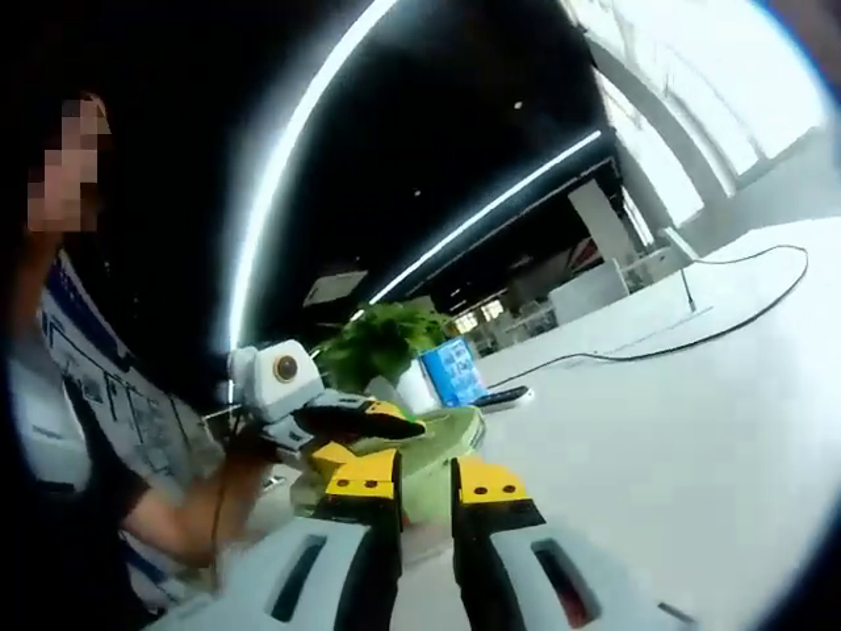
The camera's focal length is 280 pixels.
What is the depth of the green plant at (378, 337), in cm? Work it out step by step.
Actual span: about 16.8 cm
Endpoints: (360, 316), (405, 368)
Apparent span = sqrt((405 - 360)^2 + (368 - 316)^2) = 69 px
Distance from the camera = focal length * actual span / apparent span = 280 * 16.8 / 69 = 68.2 cm
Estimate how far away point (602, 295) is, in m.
1.27
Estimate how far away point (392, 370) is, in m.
0.64
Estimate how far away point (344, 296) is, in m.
4.58
